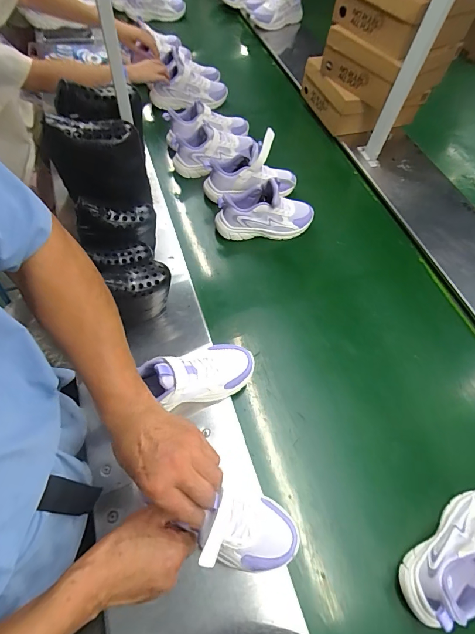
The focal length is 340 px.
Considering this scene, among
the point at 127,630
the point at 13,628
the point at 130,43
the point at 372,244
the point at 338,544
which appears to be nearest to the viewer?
the point at 13,628

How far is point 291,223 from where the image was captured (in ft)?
2.620

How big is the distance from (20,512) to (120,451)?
9.1 centimetres

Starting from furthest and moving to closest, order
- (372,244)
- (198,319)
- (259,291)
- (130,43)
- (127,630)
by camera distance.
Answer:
(130,43), (372,244), (259,291), (198,319), (127,630)

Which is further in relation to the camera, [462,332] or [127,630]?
[462,332]

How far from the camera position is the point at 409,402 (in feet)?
2.177

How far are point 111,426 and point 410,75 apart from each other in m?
0.954

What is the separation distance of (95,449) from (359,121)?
41.84 inches

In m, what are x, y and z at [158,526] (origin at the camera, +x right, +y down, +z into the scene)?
(-0.086, 0.230, 0.409)

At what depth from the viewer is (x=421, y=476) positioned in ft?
1.990

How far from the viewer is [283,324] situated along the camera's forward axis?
2.360 feet

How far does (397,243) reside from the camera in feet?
2.753

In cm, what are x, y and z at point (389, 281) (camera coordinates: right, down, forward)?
(36.4, -8.8, 79.4)

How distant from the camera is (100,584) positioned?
36.0 centimetres

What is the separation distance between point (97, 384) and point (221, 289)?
0.420m

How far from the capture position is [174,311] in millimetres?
691

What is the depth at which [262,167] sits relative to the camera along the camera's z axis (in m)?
0.808

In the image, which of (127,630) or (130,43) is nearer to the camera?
(127,630)

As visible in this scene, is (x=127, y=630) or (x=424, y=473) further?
(x=424, y=473)

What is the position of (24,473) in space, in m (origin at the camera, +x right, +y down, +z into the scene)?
(-0.182, 0.132, 0.318)

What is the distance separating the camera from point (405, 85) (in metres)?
0.777

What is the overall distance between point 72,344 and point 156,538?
229mm

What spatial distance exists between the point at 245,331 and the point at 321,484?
30.4 cm
